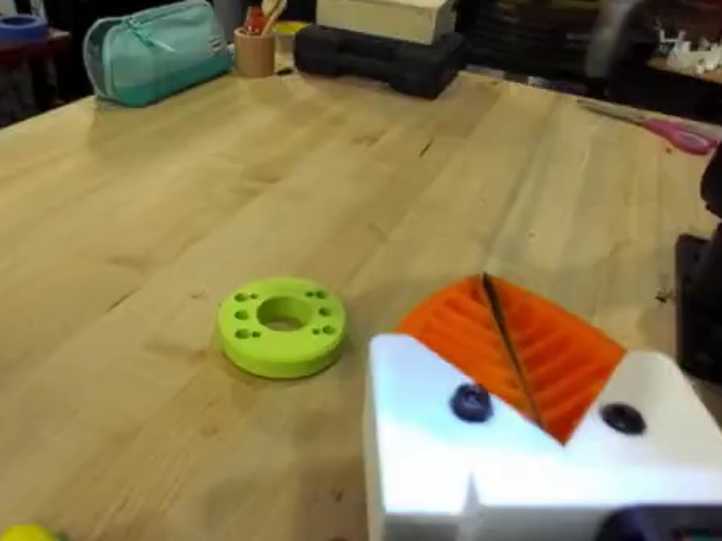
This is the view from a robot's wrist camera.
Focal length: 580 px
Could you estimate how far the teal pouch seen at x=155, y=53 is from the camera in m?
About 0.752 m.
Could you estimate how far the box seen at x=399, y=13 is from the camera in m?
About 0.851 m.
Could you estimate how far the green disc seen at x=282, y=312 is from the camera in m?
About 0.416 m.
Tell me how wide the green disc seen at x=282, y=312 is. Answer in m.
About 0.082 m.
